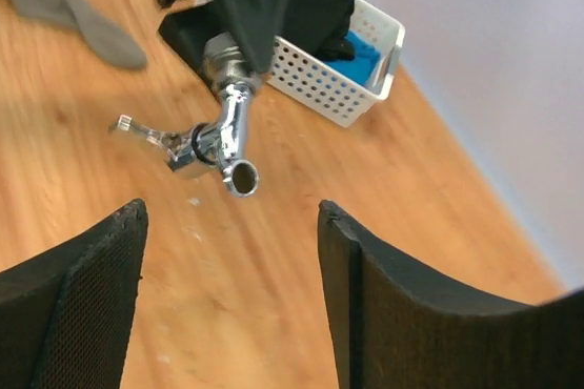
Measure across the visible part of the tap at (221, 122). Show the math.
Physical size ≈ 7.4 cm
Endpoints: (170, 169), (263, 84)
Size in pixels = √((263 - 170)² + (169 - 84)²) = 126 px
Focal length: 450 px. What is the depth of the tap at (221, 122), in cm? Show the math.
Distance from the camera = focal length × physical size / size in pixels = 450 × 7.4 / 126 = 26.4 cm
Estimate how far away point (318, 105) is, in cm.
64.4
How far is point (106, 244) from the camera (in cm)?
10.3
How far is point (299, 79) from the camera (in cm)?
62.5
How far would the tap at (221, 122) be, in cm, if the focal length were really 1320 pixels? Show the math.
Distance from the camera = focal length × physical size / size in pixels = 1320 × 7.4 / 126 = 77.5 cm
